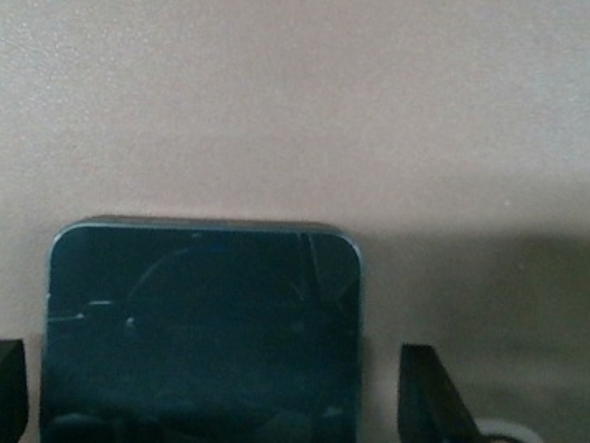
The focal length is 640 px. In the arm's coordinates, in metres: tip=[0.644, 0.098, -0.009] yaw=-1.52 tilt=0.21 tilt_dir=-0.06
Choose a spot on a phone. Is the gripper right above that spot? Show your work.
Phone: pixel (204, 364)
Going straight down, the gripper lands at: (218, 361)
Error right in the picture ≈ -0.003 m
Error up in the picture ≈ 0.004 m
Picture right, in the arm's axes = (cos(yaw), sin(yaw)) = (cos(-1.52), sin(-1.52)) = (0.051, -0.999)
Picture up, in the arm's axes = (-sin(yaw), cos(yaw)) = (0.999, 0.051)
Move = error right * picture right + error up * picture up = -0.003 * (0.051, -0.999) + 0.004 * (0.999, 0.051) = (0.004, 0.003) m
Goal = tip + move = (0.644, 0.098) + (0.004, 0.003) = (0.648, 0.101) m
Length of the move = sqrt(0.004^2 + 0.003^2) = 0.005 m
Lined up (within 0.02 m)? 0.005 < 0.02, so yes
